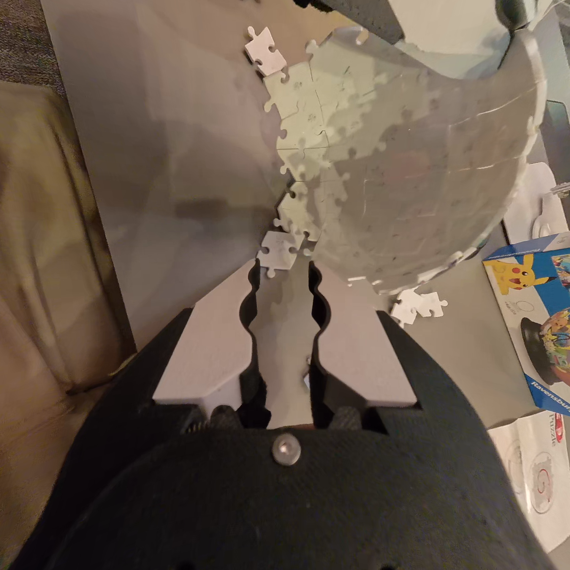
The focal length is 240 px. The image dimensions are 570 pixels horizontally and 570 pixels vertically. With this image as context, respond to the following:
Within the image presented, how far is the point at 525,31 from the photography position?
7.9cm

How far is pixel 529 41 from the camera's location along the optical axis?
7.8cm

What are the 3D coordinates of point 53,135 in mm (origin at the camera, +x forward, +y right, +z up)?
(138, -134, 87)

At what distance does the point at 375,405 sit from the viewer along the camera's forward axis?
2.45 inches

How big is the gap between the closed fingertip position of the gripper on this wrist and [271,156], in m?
0.085

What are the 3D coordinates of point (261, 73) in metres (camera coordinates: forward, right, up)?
(0.180, -0.018, 0.159)

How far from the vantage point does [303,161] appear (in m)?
0.169

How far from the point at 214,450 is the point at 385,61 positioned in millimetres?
180

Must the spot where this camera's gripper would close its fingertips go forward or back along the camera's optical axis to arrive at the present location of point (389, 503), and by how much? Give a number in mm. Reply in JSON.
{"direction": "back", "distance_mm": 110}

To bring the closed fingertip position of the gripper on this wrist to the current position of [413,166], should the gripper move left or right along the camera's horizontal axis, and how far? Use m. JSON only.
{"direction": "right", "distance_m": 0.077}

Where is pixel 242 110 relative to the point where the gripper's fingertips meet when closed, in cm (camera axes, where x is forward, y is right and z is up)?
(1.9, -3.1, 11.0)

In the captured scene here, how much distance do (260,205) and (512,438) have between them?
35.8 cm

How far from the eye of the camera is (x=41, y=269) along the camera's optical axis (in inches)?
5.18

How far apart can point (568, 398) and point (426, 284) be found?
0.207 meters

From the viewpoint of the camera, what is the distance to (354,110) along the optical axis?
14.8cm

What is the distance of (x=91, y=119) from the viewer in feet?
0.440

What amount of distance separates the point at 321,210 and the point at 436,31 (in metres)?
0.110

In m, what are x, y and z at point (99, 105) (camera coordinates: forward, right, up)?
(0.136, -0.106, 0.102)

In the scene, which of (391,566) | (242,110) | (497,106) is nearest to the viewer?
(391,566)

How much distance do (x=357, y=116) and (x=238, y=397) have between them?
0.170 meters

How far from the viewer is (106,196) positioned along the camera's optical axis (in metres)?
0.133

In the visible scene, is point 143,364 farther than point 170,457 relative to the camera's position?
Yes

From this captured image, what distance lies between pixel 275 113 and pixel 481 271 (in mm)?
270

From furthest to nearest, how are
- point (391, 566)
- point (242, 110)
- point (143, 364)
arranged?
1. point (242, 110)
2. point (143, 364)
3. point (391, 566)

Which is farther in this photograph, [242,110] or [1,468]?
[242,110]

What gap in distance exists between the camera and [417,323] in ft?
0.730

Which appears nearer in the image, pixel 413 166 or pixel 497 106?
pixel 497 106
